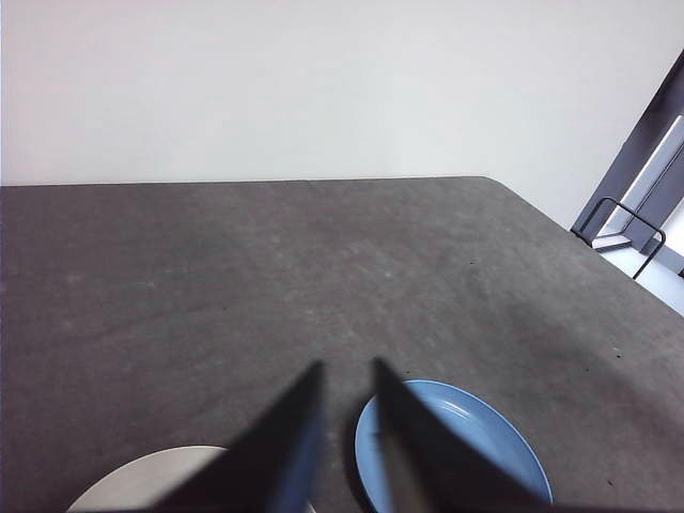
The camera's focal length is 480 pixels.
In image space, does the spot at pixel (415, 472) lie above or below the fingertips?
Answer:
below
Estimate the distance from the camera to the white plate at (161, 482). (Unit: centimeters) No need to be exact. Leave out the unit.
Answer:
39
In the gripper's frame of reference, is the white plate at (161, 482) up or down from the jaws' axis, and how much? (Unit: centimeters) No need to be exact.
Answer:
down 23
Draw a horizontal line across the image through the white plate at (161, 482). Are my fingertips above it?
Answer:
yes
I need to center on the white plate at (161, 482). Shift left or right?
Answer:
left
